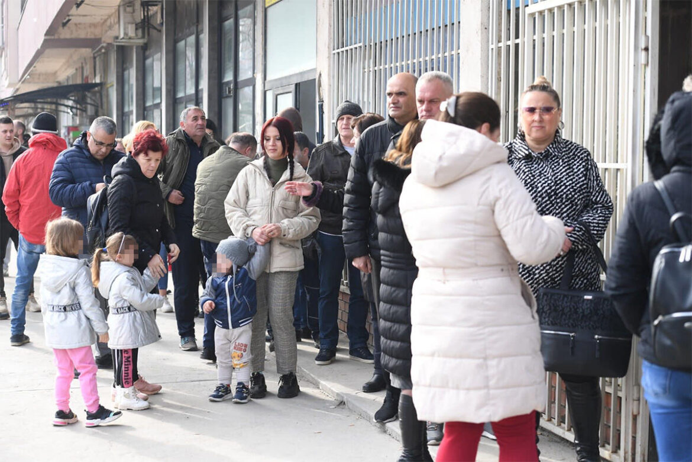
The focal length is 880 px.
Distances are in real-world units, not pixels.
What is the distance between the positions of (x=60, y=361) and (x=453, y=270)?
3.08 meters

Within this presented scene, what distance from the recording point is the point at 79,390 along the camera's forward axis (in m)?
6.34

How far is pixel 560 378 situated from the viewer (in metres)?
4.79

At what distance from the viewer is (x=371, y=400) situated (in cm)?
591

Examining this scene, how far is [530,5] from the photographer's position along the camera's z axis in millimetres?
5152

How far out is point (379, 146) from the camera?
5.11 m

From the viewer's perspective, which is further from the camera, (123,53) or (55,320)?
(123,53)

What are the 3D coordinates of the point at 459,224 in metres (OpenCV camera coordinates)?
(0.43, -0.02, 3.31)

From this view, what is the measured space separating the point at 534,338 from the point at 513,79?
2500mm

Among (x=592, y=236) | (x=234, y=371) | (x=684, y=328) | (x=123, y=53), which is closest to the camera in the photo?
(x=684, y=328)

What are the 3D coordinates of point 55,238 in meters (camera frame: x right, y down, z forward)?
(-1.81, 0.05, 5.52)

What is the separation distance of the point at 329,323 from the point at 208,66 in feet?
24.9

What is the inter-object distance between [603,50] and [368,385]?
9.07 feet

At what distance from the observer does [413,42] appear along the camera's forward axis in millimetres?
7289

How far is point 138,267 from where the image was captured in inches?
239

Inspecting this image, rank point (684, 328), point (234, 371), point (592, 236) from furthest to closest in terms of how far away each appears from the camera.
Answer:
1. point (234, 371)
2. point (592, 236)
3. point (684, 328)

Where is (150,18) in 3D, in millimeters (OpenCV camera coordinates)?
(-3843, -4180, 17344)

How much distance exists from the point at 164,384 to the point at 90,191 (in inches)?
64.8

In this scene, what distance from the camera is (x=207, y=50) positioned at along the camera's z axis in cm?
1361

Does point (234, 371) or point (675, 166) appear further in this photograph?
point (234, 371)

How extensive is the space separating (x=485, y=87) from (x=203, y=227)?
262 centimetres

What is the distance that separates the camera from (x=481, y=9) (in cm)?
580

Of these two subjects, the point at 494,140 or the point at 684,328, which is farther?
the point at 494,140
